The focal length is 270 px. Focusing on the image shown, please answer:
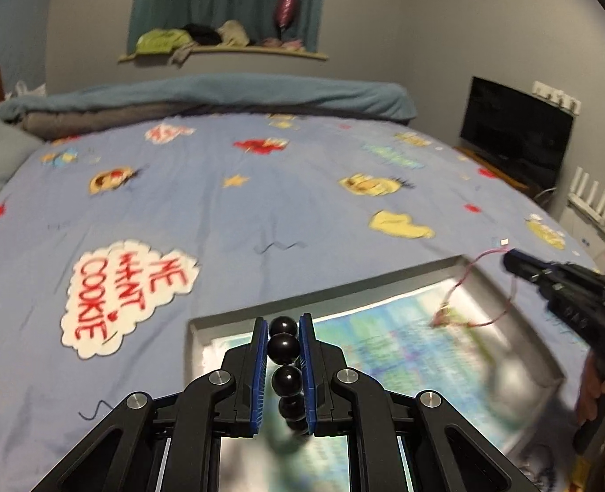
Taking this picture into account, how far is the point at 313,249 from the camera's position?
1.019 feet

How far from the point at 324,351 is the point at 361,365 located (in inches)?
5.30

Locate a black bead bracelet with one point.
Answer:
(283,346)

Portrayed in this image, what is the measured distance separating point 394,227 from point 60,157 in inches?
31.13

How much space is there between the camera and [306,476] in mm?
126

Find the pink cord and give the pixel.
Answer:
[472,293]

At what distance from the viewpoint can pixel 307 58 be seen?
5.986ft

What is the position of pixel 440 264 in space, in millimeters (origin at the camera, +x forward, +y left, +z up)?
(266, -148, -19)

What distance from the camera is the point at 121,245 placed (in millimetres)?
274

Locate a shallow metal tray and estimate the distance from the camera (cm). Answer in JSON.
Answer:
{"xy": [197, 335], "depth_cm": 18.7}

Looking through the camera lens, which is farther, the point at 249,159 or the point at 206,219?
the point at 249,159

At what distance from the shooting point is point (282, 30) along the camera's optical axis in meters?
2.00

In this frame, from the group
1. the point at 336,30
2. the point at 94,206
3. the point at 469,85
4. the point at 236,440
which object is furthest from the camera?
the point at 336,30

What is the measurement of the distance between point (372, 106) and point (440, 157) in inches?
17.05

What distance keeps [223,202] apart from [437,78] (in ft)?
6.71

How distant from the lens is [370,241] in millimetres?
335

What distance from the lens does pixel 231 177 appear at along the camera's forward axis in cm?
44.8

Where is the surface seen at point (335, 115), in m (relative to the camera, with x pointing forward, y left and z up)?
(0.993, -0.136, 0.518)

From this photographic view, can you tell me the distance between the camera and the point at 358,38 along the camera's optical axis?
179.0 centimetres

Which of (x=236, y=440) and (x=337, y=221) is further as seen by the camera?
(x=337, y=221)

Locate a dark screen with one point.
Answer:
(514,129)
